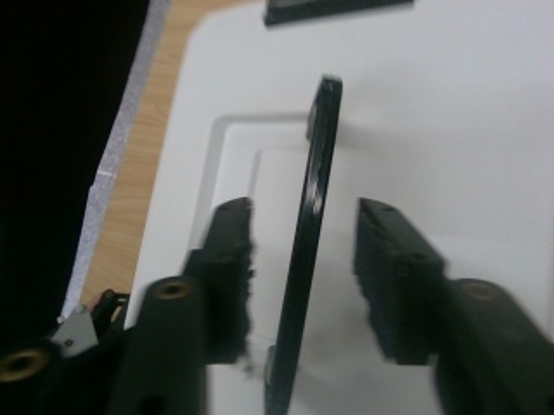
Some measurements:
the spot at pixel (168, 19) to the spot at pixel (160, 113) dist (mm) = 115
the spot at pixel (134, 170) depth value (mm) = 414
line length the spot at pixel (122, 31) to the spot at pixel (134, 170) (mm) = 804
